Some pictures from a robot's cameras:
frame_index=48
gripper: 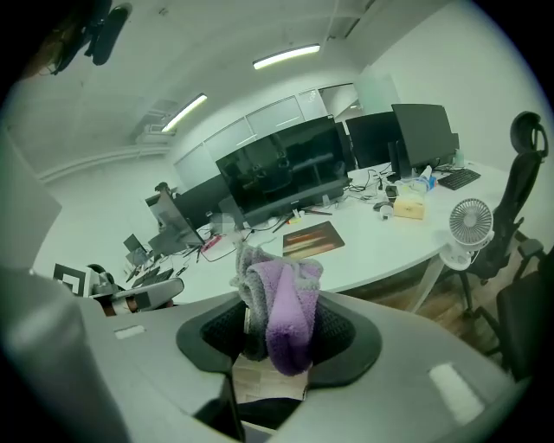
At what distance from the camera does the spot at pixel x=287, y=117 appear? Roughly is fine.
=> Estimated at 2.5 m.
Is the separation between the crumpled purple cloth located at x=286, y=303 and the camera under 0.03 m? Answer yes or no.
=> no
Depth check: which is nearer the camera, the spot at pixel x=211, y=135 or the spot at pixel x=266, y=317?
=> Closer: the spot at pixel x=266, y=317
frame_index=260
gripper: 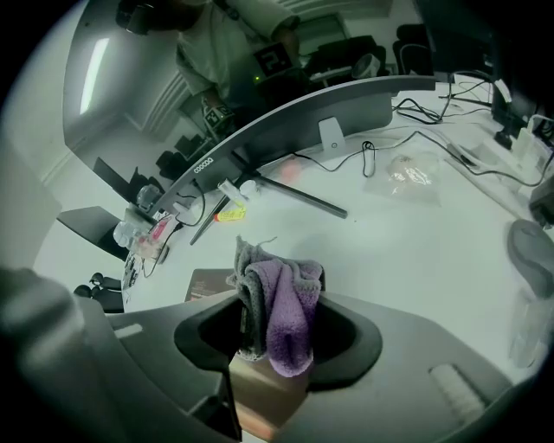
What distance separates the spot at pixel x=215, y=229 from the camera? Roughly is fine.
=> About 0.3 m from the camera.
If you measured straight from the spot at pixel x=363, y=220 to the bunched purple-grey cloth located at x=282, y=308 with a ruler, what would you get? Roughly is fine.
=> Looks like 0.1 m.
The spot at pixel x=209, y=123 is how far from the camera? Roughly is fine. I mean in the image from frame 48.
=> The spot at pixel x=209, y=123 sits about 2.5 m away.
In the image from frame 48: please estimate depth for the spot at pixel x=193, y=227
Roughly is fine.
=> Roughly 0.6 m.
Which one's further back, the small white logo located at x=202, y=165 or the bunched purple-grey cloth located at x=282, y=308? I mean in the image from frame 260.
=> The small white logo.
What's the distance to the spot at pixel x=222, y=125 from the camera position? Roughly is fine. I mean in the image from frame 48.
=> About 2.6 m.
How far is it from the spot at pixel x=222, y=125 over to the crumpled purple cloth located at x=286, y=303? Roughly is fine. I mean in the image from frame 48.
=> Around 3.7 m, point to point.
